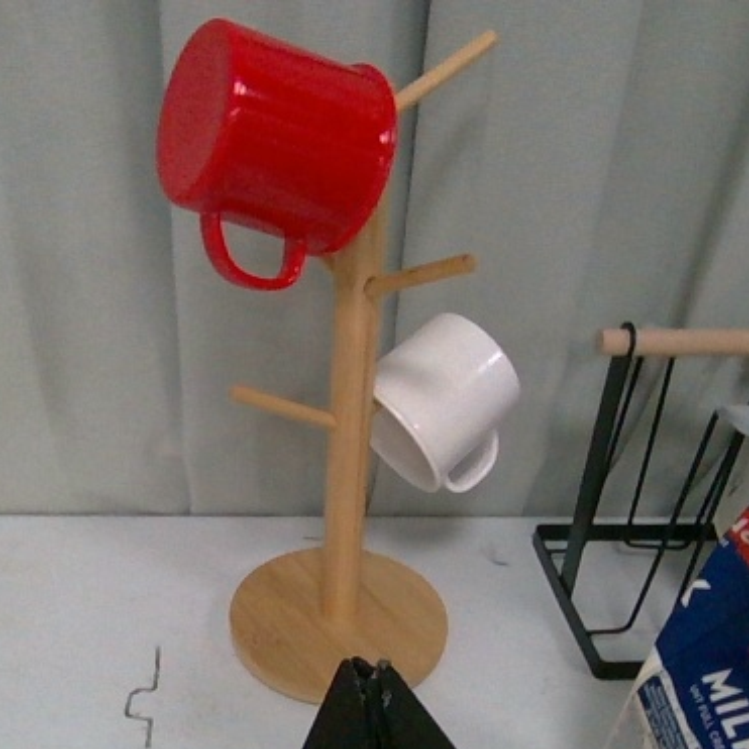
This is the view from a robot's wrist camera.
### Turn the picture a quarter turn counterclockwise: would the cup be above or below the white mug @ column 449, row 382?
A. below
B. above
A. below

### In a mirror-image copy of this photo, is the white mug to the left or right of the cup?
A. right
B. left
B. left

### Dragging both straight at the camera, does the wooden mug tree reach it after the cup?
A. yes
B. no
A. yes

### Which fits the blank to make this true, closer to or farther from: 'the wooden mug tree is ___ the camera than the cup'?
A. farther from
B. closer to
A. farther from

### When a scanner sweeps this picture from top to bottom, does it reach the white mug earlier than the wooden mug tree?
A. no
B. yes
B. yes

### Looking from the bottom of the picture upward, is the white mug seen earlier than the wooden mug tree?
A. no
B. yes
A. no

